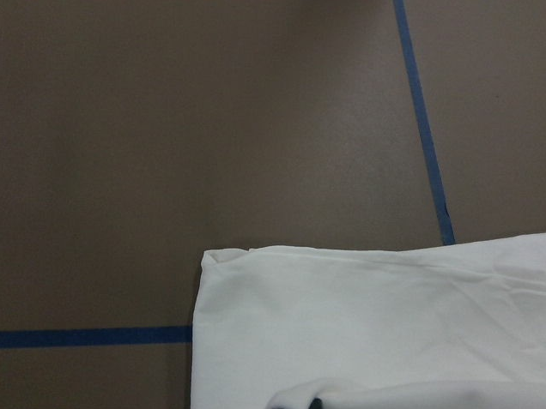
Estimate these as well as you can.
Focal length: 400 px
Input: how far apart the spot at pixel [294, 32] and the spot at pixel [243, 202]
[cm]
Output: about 16.6 cm
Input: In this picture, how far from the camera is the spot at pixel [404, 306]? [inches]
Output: about 10.5 in
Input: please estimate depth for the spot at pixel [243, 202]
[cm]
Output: about 28.8 cm
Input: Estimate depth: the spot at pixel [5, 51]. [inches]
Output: about 12.4 in
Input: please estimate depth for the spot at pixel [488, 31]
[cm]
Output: about 37.1 cm
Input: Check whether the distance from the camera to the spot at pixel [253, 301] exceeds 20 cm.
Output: yes
